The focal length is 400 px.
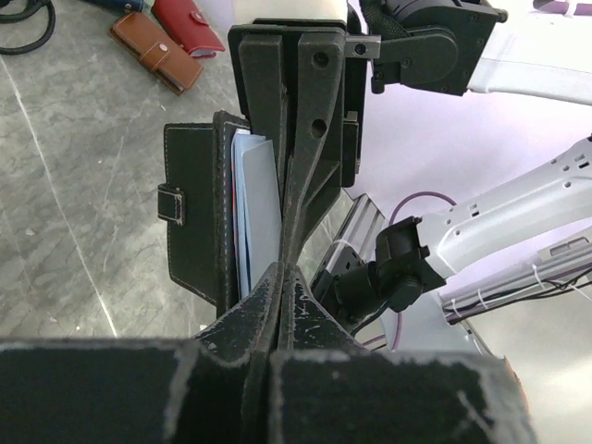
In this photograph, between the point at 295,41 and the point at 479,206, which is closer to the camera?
the point at 295,41

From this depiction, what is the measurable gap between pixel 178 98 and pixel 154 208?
0.585 ft

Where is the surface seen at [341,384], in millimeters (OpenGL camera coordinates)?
(4, -13, -32)

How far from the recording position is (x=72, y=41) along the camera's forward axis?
41.6 cm

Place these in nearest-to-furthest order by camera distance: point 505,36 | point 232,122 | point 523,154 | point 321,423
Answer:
point 321,423
point 232,122
point 505,36
point 523,154

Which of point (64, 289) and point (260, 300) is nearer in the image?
point (260, 300)

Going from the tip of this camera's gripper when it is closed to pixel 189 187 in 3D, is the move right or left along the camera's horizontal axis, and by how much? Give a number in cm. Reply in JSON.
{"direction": "left", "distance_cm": 3.3}

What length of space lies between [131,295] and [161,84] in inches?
10.97

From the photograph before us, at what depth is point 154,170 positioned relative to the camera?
1.363 ft

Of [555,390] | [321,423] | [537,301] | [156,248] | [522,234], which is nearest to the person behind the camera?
[321,423]

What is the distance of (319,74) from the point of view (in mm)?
188

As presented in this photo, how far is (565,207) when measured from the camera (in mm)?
369

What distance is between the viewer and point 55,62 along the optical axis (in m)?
0.39

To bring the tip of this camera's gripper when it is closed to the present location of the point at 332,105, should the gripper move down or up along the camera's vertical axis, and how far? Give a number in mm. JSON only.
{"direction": "up", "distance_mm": 74}

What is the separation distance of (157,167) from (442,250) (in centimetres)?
31.6

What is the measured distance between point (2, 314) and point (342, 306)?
36.3 centimetres

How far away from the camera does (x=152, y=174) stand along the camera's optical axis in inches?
16.14

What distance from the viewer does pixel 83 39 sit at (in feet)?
1.41

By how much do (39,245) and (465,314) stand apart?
0.73 m

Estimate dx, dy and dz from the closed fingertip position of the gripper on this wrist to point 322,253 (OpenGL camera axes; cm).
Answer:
(4.2, -2.8, -42.7)

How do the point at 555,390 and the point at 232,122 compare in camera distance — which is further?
the point at 555,390

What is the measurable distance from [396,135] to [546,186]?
0.36 m

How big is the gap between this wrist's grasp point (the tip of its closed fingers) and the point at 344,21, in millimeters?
132

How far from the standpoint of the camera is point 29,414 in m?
0.03

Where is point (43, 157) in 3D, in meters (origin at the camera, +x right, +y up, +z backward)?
(-0.209, 0.053, -0.331)

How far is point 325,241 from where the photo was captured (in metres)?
0.60

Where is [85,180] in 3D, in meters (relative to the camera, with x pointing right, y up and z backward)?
(-0.183, 0.036, -0.350)
